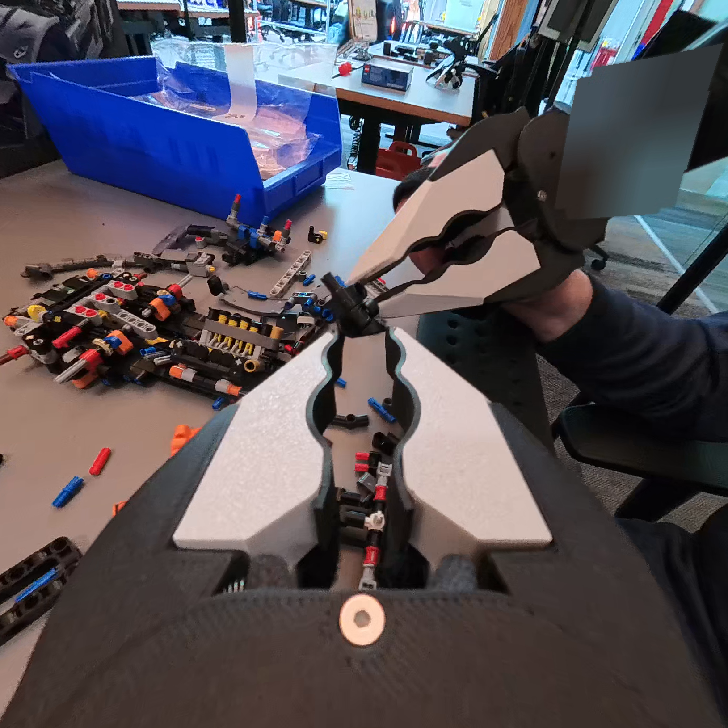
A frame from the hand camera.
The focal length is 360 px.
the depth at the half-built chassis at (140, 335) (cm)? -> 24.8 centimetres.
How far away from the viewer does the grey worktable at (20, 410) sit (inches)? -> 8.6 inches.
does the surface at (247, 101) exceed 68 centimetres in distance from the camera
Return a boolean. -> False
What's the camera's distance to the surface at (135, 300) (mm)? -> 262 millimetres.
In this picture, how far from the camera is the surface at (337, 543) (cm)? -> 18.5 centimetres.
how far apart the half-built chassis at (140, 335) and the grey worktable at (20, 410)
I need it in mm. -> 78 millimetres.
